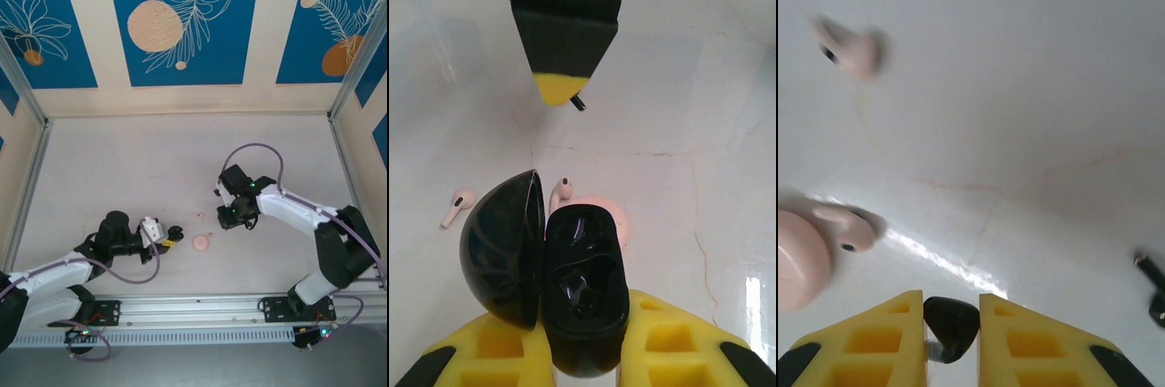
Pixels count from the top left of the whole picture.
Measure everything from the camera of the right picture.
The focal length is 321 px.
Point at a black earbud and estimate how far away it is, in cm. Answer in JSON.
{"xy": [953, 328], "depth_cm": 8.2}
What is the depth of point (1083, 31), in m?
0.115
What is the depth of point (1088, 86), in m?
0.119
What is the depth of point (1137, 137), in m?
0.120
